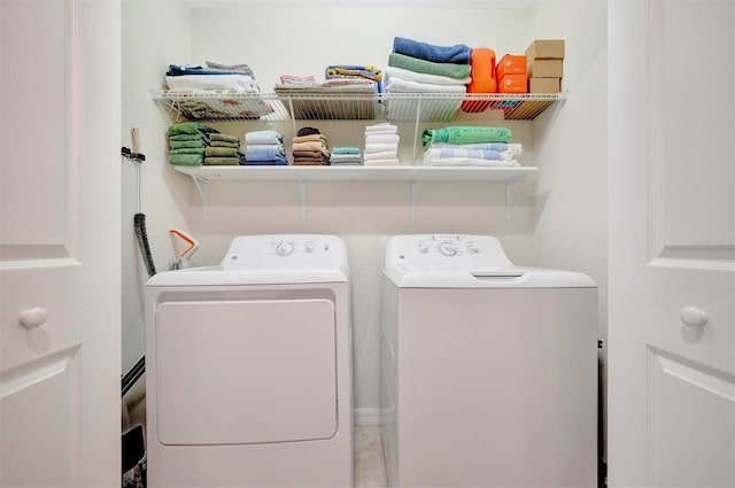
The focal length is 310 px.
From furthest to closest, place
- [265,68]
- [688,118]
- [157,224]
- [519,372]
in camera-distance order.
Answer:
[265,68], [157,224], [519,372], [688,118]

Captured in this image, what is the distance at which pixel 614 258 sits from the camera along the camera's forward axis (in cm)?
70

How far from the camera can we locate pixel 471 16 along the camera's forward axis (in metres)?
1.99

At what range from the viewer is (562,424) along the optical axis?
1114 mm

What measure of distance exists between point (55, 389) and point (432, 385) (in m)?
0.99

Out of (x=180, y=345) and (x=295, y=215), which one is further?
(x=295, y=215)

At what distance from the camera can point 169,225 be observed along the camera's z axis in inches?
68.3

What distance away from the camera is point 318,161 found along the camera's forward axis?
1741mm

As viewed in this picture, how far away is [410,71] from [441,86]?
18 cm

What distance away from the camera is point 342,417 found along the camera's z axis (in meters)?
1.20

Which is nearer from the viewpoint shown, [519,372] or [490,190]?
[519,372]

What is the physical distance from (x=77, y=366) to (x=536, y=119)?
7.80 ft

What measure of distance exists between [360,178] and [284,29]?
1080 millimetres

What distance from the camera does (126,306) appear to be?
1414 mm

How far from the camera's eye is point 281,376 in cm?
116

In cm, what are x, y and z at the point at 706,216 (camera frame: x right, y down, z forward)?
(56, -5, 51)

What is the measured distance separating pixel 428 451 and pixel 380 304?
923 millimetres

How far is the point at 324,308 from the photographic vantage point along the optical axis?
3.88ft

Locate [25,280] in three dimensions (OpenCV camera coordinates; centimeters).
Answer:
(-58, 6, 53)

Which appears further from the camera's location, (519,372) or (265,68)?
(265,68)

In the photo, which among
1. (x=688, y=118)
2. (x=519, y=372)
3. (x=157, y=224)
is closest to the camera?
(x=688, y=118)

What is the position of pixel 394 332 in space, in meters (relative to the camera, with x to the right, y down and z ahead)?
(0.11, 0.35, 1.22)

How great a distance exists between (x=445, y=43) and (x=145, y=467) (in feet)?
8.56
